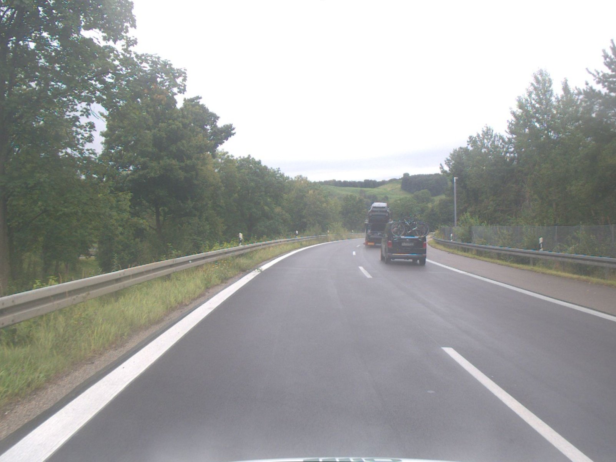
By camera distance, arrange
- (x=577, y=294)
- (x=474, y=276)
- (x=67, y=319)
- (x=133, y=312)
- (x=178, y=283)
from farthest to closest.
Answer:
(x=474, y=276), (x=577, y=294), (x=178, y=283), (x=133, y=312), (x=67, y=319)

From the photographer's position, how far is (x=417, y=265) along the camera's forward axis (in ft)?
92.0

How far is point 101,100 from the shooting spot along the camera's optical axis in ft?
60.8

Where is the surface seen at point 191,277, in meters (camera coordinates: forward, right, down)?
(15.64, -2.92, 1.11)

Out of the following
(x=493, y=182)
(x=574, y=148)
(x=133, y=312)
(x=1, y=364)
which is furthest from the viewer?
(x=493, y=182)

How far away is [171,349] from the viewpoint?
7915 mm

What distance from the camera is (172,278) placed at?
47.4 feet

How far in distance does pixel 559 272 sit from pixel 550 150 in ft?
42.1

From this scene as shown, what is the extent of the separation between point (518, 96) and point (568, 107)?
114 inches

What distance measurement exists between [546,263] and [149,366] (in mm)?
24901

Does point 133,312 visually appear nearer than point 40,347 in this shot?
No

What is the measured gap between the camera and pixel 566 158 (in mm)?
31722

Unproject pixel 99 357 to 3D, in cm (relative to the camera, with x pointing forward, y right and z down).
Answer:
(727, -242, 140)

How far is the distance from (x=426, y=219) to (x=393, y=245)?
1.81 meters

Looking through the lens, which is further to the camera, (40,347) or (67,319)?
(67,319)

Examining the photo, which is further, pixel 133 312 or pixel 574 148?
pixel 574 148

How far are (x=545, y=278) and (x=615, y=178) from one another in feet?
31.8

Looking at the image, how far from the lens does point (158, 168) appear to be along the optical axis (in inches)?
1109

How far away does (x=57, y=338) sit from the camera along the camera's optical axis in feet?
22.4

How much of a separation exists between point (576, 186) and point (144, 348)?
90.0ft

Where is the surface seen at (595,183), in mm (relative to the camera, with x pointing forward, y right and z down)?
(29386, 13735, -2144)

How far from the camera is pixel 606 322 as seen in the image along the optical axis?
11206mm

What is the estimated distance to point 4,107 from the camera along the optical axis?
15669 mm
